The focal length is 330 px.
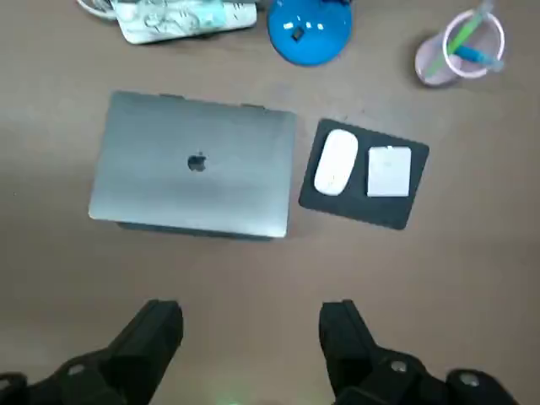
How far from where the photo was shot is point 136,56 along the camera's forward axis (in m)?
0.55

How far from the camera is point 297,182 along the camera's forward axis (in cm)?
59.0

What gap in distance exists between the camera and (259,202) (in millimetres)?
514

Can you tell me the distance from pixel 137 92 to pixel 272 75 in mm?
233

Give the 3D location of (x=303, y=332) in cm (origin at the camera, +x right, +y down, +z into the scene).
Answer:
(6.0, 25.0, 64.1)

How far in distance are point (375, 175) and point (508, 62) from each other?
0.30m

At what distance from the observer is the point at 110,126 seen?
1.679 ft

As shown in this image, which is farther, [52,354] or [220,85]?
[52,354]

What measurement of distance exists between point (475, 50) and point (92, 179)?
658 mm

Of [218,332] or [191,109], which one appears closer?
[191,109]

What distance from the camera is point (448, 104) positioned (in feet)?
1.88

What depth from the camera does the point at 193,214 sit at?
1.655ft

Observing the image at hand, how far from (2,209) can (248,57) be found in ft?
1.69

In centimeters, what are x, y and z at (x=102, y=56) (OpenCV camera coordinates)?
(-28.6, -25.2, 54.3)

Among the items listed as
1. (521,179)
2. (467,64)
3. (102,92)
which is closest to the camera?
(467,64)

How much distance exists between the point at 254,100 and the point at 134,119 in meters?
0.20

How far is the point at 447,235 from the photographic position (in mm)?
615

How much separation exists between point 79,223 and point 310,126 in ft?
1.49

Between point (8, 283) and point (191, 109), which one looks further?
point (8, 283)

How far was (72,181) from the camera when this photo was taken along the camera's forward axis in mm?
578

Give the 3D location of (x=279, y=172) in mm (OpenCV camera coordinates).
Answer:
(11, -54, 524)

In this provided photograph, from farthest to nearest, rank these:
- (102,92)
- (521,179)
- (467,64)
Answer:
1. (521,179)
2. (102,92)
3. (467,64)

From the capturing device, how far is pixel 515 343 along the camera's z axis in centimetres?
65.9
